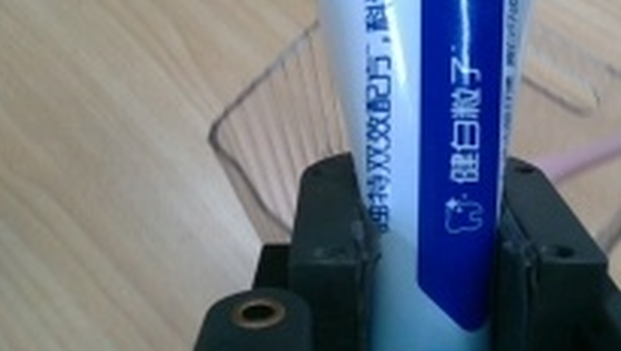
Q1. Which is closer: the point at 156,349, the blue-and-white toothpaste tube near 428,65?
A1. Should be the blue-and-white toothpaste tube near 428,65.

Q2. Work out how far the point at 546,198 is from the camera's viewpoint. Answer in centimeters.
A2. Roughly 8.8 cm.

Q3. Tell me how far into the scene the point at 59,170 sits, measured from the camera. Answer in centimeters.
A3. Its depth is about 32.8 cm.

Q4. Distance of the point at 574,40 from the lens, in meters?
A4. Roughly 0.334 m.

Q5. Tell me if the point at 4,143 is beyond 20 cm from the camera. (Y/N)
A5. Y

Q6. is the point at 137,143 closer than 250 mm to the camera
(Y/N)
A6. N

